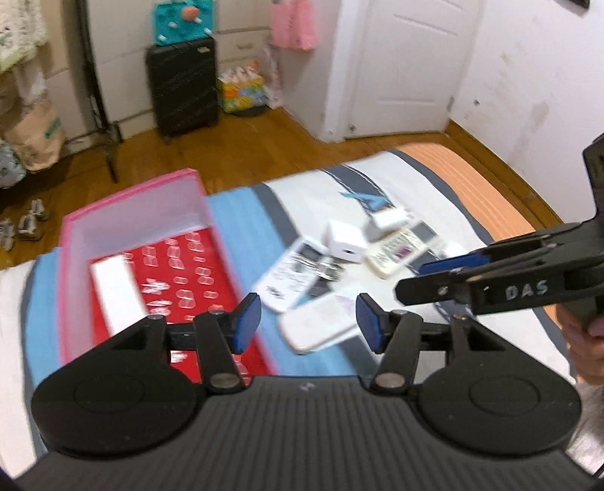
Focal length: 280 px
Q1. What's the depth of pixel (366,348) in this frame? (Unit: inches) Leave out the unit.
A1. 12.6

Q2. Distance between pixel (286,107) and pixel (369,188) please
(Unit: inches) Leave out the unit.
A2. 52.7

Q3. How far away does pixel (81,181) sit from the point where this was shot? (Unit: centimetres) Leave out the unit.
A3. 108.1

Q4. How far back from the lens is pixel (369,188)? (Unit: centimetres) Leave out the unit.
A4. 51.8

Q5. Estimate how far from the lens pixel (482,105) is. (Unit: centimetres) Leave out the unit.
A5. 139.8

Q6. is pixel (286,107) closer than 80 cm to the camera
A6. no

